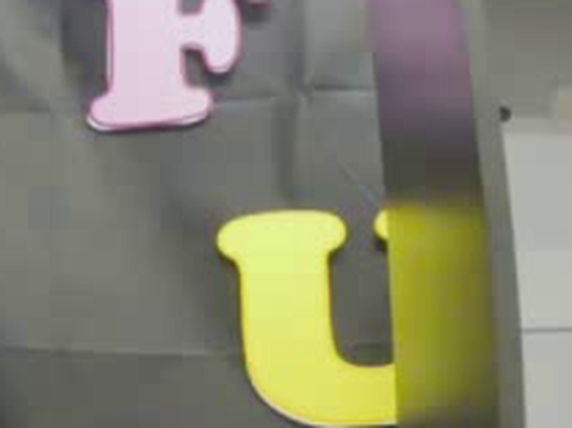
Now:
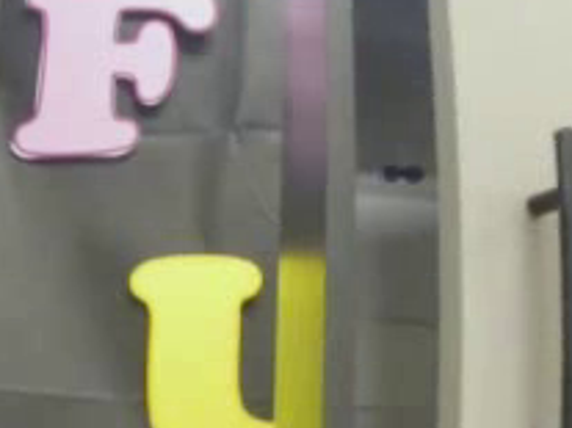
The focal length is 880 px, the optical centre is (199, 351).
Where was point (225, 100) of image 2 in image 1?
[291, 65]
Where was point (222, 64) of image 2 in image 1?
[285, 31]
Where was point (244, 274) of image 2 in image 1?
[328, 227]
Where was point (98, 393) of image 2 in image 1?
[195, 350]
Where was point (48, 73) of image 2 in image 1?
[116, 47]
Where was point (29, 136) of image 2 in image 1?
[103, 109]
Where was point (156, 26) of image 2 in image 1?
out of view
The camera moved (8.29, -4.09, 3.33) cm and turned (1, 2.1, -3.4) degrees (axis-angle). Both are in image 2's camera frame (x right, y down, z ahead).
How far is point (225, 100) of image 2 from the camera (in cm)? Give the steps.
Match in image 1: (291, 65)
Lens distortion: too large to triangulate
Depth by eye ≈ 124.5 cm
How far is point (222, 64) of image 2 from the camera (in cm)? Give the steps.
Match in image 1: (285, 31)
Lens distortion: too large to triangulate
Depth by eye ≈ 126.1 cm
